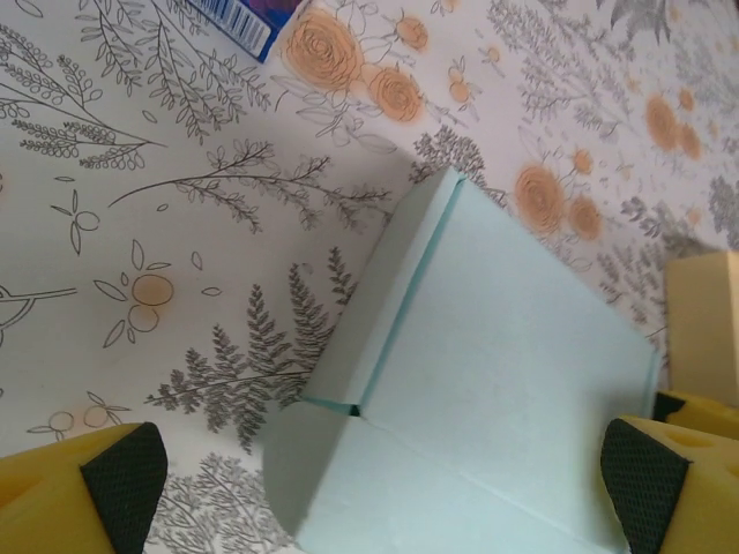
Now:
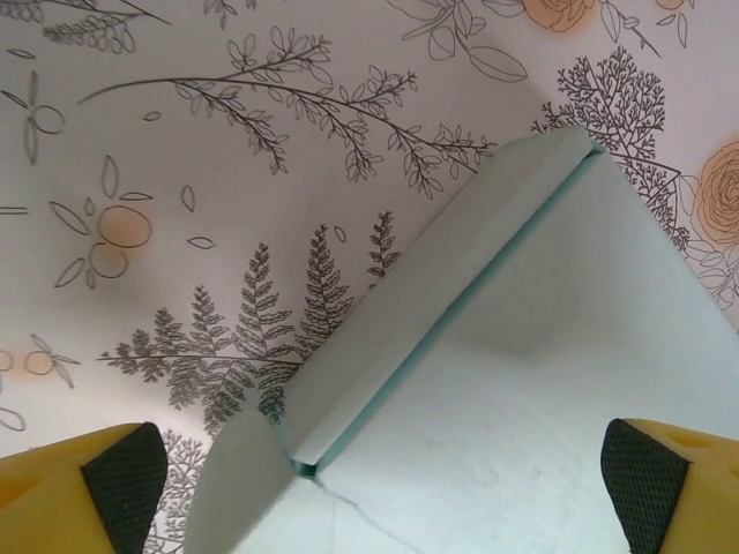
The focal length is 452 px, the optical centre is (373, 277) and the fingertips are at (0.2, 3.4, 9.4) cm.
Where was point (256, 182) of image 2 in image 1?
[243, 242]
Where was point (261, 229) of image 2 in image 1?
[252, 274]
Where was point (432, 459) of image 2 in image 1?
[429, 390]
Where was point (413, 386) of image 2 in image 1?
[404, 338]
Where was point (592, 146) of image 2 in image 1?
[459, 176]
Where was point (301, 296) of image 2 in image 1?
[291, 318]
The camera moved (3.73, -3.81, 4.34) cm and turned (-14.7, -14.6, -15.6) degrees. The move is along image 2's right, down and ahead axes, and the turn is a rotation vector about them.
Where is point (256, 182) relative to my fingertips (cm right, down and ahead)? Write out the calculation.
Same point in image 1: (243, 242)
Lens distortion: small
Corrected for the turn = (243, 242) rotated by (14.7, 14.6, 15.6) degrees = (387, 105)
Parallax in x = 387 - 256 = 131 px
Pixels from centre = 387 - 373 = 14 px
Depth = (focal length × move right - pixels from centre × move ahead) / parallax = (452 × 3.73 - 14 × 4.34) / 131 = (1685.96 - 60.76) / 131 = 1625.2 / 131 = 12.4 cm
Right of the camera = (x - centre x) × depth / focal length = (256 - 373) × 12.4 / 452 = -3.2 cm
Down from the camera = (y - centre y) × depth / focal length = (182 - 277) × 12.4 / 452 = -2.6 cm
Offset = (right, down, depth) - fingertips = (-3.2, -2.6, 12.4) - (0.2, 3.4, 9.4) = (-3.4, -6.0, 3.0) cm
Between the fingers? no
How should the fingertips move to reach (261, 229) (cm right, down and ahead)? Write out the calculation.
Same point in image 1: (252, 274)
Lens distortion: small
Corrected for the turn = (252, 274) rotated by (14.7, 14.6, 15.6) degrees = (388, 141)
Parallax in x = 388 - 261 = 127 px
Pixels from centre = 388 - 373 = 15 px
Depth = (focal length × move right - pixels from centre × move ahead) / parallax = (452 × 3.73 - 15 × 4.34) / 127 = (1685.96 - 65.1) / 127 = 1620.86 / 127 = 12.8 cm
Right of the camera = (x - centre x) × depth / focal length = (261 - 373) × 12.8 / 452 = -3.2 cm
Down from the camera = (y - centre y) × depth / focal length = (229 - 277) × 12.8 / 452 = -1.4 cm
Offset = (right, down, depth) - fingertips = (-3.2, -1.4, 12.8) - (0.2, 3.4, 9.4) = (-3.4, -4.8, 3.4) cm
Between the fingers? no
